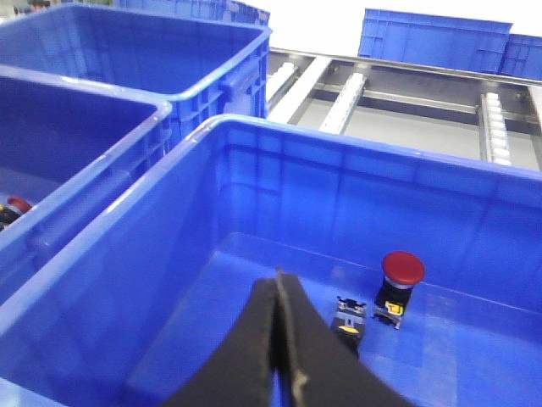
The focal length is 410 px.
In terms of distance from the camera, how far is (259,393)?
6.5cm

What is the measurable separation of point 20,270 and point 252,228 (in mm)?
257

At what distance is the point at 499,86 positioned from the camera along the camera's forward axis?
0.837 m

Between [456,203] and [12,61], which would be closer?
[456,203]

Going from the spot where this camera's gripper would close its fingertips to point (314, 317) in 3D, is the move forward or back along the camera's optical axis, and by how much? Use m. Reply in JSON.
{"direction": "back", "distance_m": 0.027}

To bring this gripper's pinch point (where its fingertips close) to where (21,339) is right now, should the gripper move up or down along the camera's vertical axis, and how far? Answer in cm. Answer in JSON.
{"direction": "down", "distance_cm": 4.7}

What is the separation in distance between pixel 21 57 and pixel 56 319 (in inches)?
23.21

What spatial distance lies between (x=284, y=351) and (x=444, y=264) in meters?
0.380

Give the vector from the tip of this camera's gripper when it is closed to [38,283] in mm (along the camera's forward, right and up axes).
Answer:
(126, -138, -20)

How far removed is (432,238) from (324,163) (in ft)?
0.428

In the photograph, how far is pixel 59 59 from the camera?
0.749 meters

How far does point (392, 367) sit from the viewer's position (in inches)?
14.73

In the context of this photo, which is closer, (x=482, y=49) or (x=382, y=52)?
(x=482, y=49)

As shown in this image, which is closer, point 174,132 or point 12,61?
point 174,132

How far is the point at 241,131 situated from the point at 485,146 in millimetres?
484

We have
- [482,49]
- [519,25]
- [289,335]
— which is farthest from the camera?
[519,25]

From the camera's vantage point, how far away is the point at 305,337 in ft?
0.269

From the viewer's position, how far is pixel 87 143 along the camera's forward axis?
0.508 meters

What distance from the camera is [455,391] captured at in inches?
14.07

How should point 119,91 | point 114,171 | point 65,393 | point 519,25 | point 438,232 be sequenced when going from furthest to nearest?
point 519,25
point 119,91
point 438,232
point 114,171
point 65,393

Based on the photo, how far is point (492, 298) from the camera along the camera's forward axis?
428 mm

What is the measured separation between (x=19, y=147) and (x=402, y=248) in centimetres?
50.0

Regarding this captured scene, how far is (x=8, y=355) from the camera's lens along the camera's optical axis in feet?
0.733

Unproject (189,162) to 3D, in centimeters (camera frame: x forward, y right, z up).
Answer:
(37.2, -7.6, 2.9)

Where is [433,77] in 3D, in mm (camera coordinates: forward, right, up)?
(870, 331, 244)

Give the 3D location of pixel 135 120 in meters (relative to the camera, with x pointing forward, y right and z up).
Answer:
(0.456, -0.152, 0.081)

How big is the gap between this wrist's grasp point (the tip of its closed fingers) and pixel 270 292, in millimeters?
18
